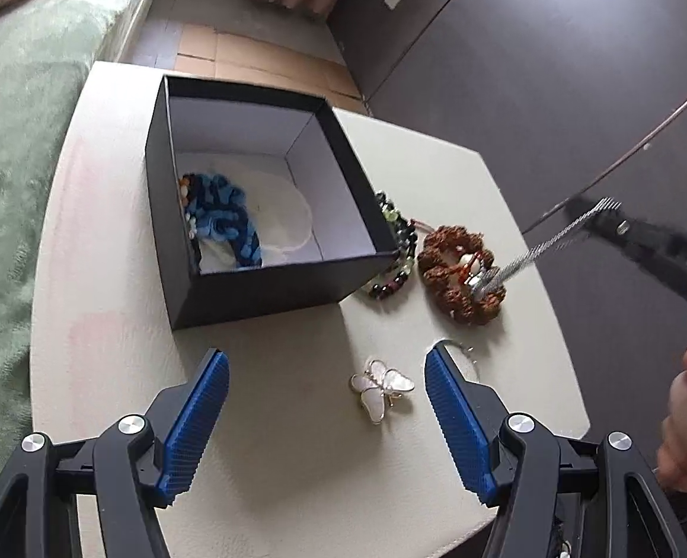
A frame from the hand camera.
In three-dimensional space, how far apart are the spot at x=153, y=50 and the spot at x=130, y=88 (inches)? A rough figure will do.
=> 37 in
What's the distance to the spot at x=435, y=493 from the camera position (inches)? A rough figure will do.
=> 8 in
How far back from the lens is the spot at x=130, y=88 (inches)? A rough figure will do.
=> 8 in
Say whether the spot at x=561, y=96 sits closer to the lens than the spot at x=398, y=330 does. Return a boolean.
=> false
